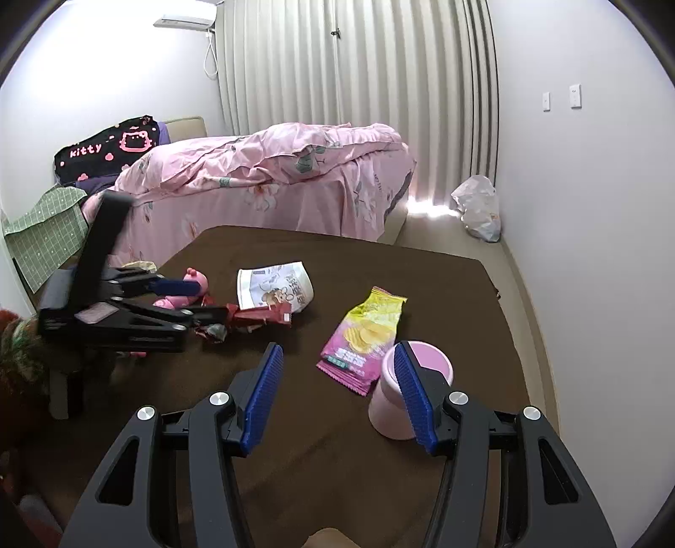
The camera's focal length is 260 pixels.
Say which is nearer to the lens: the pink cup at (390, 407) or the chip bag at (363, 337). pink cup
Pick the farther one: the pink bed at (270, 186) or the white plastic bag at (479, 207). white plastic bag
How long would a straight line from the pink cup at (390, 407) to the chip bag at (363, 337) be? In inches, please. 3.8
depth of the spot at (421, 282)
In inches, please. 14.3
